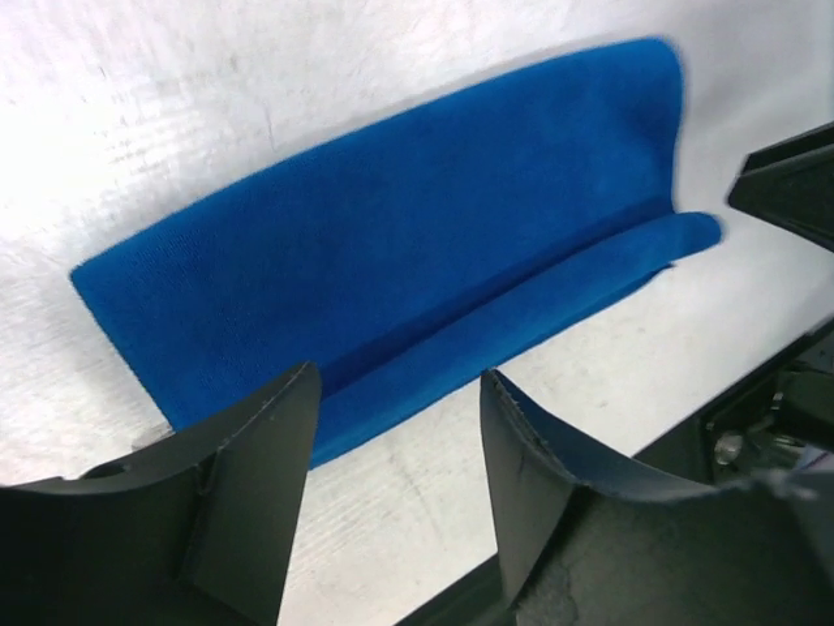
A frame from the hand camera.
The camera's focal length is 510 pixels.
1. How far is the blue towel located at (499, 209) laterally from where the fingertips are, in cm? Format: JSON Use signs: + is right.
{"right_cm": 4.7}
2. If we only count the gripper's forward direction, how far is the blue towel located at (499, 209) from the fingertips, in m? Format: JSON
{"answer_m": 0.130}
